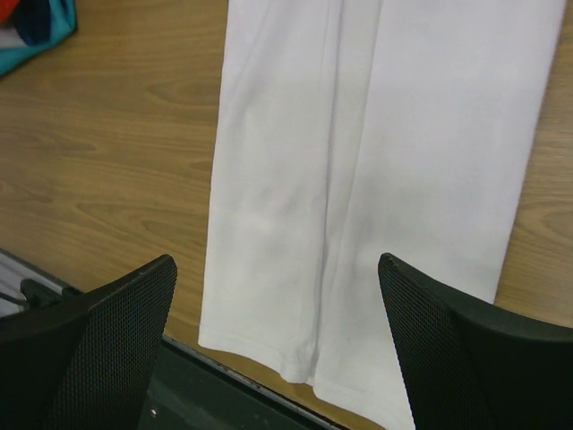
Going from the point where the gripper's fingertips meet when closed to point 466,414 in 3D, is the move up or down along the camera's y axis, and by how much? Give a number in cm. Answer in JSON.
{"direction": "down", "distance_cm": 2.4}

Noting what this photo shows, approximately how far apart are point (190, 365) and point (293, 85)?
281 millimetres

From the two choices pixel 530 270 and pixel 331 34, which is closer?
pixel 530 270

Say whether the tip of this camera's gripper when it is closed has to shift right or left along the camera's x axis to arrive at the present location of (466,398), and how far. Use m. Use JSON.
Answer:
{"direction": "right", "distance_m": 0.045}

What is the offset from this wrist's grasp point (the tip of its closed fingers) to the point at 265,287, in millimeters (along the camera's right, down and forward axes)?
(-13, 39, 144)

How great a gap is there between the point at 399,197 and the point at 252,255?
12.9 cm

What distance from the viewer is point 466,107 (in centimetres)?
21.4

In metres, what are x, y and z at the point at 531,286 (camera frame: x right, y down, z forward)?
(0.144, 0.041, 0.206)

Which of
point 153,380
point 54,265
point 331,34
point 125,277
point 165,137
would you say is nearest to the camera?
point 125,277

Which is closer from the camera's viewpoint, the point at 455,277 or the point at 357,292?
the point at 455,277

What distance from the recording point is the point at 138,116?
358mm

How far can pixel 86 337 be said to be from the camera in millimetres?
85

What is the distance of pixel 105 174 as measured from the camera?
0.391 meters

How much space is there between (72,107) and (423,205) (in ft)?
1.344

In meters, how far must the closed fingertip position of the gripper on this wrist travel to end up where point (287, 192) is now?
0.132

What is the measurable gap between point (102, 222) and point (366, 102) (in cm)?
32.2

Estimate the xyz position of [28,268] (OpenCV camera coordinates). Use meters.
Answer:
(-0.371, 0.073, 0.495)

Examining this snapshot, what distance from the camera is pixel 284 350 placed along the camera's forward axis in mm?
282

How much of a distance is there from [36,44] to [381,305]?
0.469 m

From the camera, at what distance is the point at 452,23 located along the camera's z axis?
0.701ft

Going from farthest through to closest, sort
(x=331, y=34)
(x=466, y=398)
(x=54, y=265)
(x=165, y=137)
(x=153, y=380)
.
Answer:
(x=54, y=265)
(x=153, y=380)
(x=165, y=137)
(x=331, y=34)
(x=466, y=398)

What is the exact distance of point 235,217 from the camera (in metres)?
0.301

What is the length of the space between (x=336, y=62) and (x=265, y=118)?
2.68 inches

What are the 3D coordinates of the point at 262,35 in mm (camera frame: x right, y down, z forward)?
(-21, -142, 274)

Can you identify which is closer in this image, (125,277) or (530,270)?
(125,277)

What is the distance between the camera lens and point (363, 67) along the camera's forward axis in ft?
0.796

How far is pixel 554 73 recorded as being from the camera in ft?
0.633
